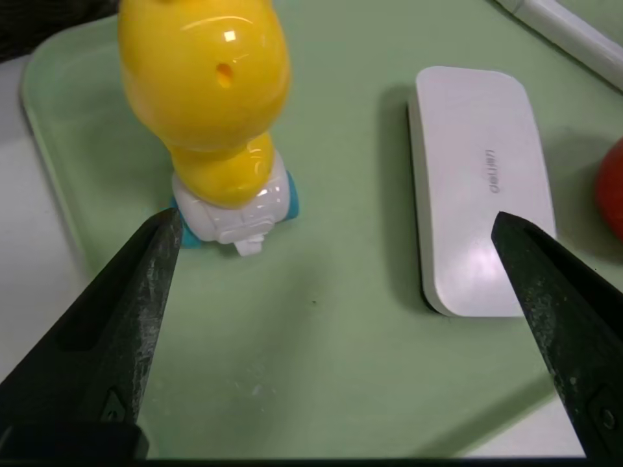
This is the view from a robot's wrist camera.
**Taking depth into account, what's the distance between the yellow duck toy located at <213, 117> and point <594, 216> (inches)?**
roughly 8.6 inches

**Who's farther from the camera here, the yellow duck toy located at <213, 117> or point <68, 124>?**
point <68, 124>

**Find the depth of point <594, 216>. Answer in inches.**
roughly 9.1 inches

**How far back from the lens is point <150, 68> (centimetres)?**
roughly 11.0 centimetres

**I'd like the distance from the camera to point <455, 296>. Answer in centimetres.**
roughly 18.2 centimetres

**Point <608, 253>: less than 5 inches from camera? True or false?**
false

